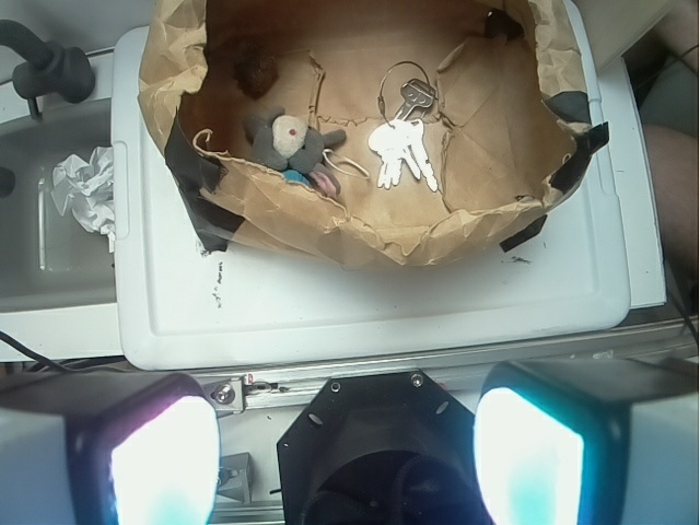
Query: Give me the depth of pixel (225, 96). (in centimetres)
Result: roughly 29.6cm
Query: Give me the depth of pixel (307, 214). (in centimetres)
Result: roughly 17.2cm
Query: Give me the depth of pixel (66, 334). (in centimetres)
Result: roughly 30.2cm
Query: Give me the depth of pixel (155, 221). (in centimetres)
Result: roughly 30.0cm
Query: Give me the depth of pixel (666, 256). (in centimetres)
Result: roughly 29.0cm
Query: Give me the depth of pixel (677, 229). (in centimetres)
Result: roughly 29.5cm
